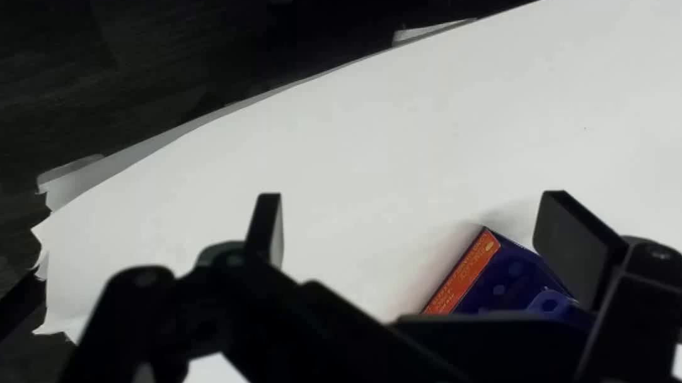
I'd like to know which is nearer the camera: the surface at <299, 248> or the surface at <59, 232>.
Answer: The surface at <59, 232>.
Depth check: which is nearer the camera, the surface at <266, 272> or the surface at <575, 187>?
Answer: The surface at <266, 272>.
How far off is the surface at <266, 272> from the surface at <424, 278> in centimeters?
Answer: Roughly 32.3 centimeters.
